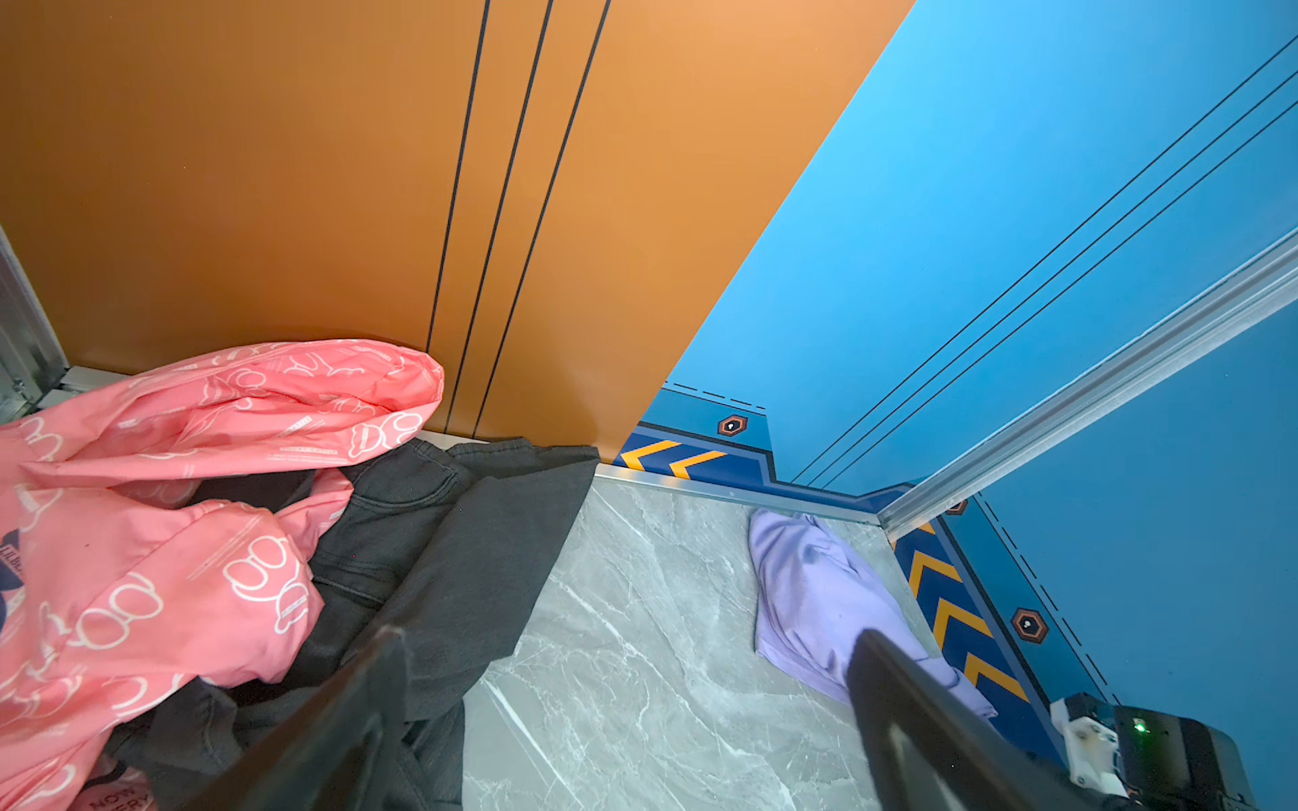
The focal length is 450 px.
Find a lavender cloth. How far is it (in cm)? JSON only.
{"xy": [822, 595], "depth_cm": 58.4}
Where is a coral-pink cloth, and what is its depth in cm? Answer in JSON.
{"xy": [159, 595], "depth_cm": 27.3}
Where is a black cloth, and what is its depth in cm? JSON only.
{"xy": [439, 550], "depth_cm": 41.2}
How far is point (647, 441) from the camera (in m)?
0.66
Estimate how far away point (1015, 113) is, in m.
0.39
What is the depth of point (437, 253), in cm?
42.1
